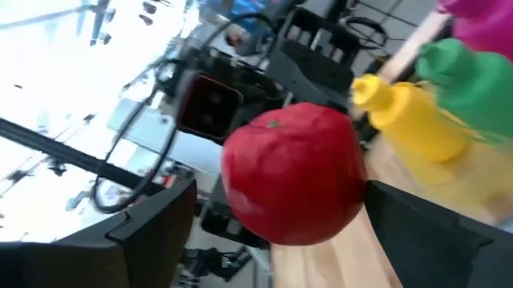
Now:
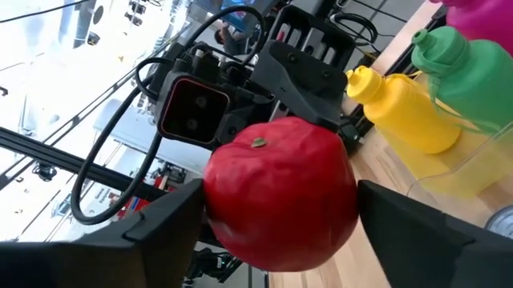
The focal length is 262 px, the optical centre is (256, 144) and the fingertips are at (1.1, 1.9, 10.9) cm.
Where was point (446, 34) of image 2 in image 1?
[451, 47]
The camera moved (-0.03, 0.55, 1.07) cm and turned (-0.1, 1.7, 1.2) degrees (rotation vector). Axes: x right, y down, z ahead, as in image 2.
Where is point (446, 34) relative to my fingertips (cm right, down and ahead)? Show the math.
Match in image 1: (451, 47)
Lens distortion: small, but there's too little parallax to triangulate reliably
Depth ≈ 25.6 cm
Right of the camera ≈ 18.8 cm
Down from the camera ≈ -10.9 cm
From the fingertips = (right, down, depth) − fingertips = (18.8, -10.9, 25.6) − (1.1, 1.9, 10.9) = (17.7, -12.8, 14.7) cm
If I closed now, would that point be between the fingertips? no
